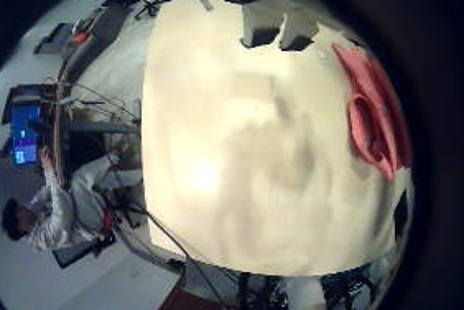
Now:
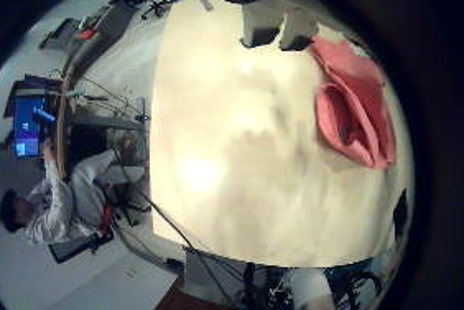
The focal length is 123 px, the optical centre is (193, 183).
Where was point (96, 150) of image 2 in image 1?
[94, 155]
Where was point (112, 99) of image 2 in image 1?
[108, 103]
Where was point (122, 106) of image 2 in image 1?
[118, 109]
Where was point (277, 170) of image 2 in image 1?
[271, 185]
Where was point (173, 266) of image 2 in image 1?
[175, 266]
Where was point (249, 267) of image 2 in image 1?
[245, 277]
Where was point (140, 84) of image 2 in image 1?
[136, 86]
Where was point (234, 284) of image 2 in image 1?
[234, 287]
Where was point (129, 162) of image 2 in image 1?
[128, 166]
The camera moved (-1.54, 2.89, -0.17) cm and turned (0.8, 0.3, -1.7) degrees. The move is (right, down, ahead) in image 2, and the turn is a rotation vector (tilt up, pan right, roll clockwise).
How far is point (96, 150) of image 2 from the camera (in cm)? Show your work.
Same point in image 1: (94, 155)
Lens distortion: too large to triangulate
Depth by eye: about 126.6 cm
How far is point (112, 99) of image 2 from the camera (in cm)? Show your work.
Same point in image 1: (108, 103)
Lens distortion: too large to triangulate
Depth by eye: about 129.6 cm
